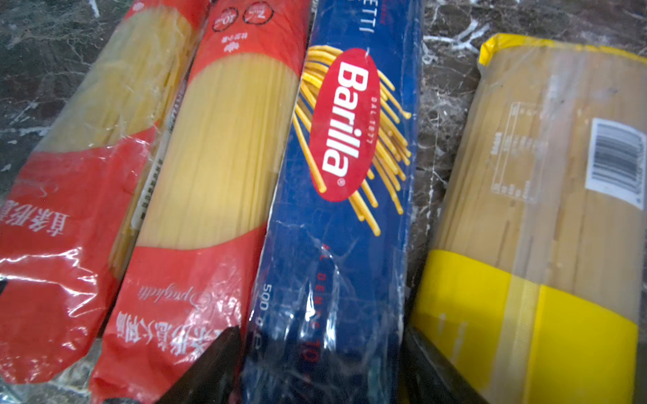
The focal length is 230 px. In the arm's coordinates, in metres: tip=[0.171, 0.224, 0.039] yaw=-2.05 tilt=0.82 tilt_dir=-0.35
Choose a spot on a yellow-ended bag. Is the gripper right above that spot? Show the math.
Yellow-ended bag: at (525, 279)
Going straight down, the gripper lands at: (318, 338)
Error right in the picture: about 0.088 m
Error up in the picture: about 0.021 m
Picture right, in the arm's axes = (cos(yaw), sin(yaw)) = (cos(-2.05), sin(-2.05)) = (-0.461, -0.887)
Picture up, in the arm's axes = (-sin(yaw), cos(yaw)) = (0.887, -0.461)
Move = error right * picture right + error up * picture up = 0.088 * (-0.461, -0.887) + 0.021 * (0.887, -0.461) = (-0.022, -0.088) m
Target = tip + move = (0.171, 0.224) + (-0.022, -0.088) = (0.149, 0.136) m
Distance to move = sqrt((-0.022)^2 + (-0.088)^2) = 0.091 m
Lined up (within 0.02 m)? 0.091 >= 0.02, so no
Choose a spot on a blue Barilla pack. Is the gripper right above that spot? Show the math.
Blue Barilla pack: at (336, 227)
Going straight down, the gripper lands at: (318, 338)
Error right in the picture: about 0.011 m
Error up in the picture: about 0.040 m
Picture right, in the arm's axes = (cos(yaw), sin(yaw)) = (cos(-2.05), sin(-2.05)) = (-0.461, -0.887)
Picture up, in the arm's axes = (-sin(yaw), cos(yaw)) = (0.887, -0.461)
Move = error right * picture right + error up * picture up = 0.011 * (-0.461, -0.887) + 0.040 * (0.887, -0.461) = (0.030, -0.028) m
Target = tip + move = (0.171, 0.224) + (0.030, -0.028) = (0.201, 0.196) m
Distance to move = sqrt(0.030^2 + (-0.028)^2) = 0.041 m
Lined up (within 0.02 m)? 0.041 >= 0.02, so no
